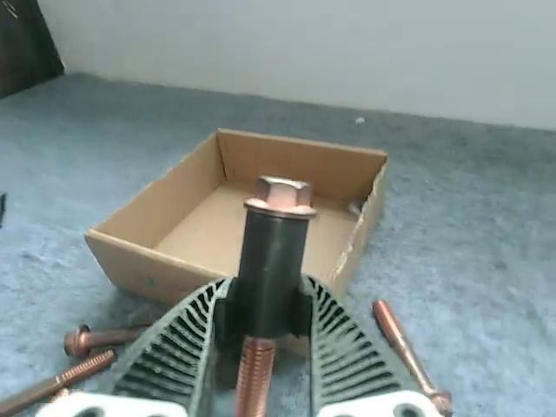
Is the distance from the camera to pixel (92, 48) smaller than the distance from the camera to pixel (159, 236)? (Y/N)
N
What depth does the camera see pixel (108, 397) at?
approx. 2.8 inches
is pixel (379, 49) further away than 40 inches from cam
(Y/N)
N
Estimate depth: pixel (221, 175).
approx. 14.1 inches
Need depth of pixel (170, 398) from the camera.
approx. 3.0 inches
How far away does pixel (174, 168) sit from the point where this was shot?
approx. 11.9 inches
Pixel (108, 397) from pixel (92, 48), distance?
approx. 26.6 inches
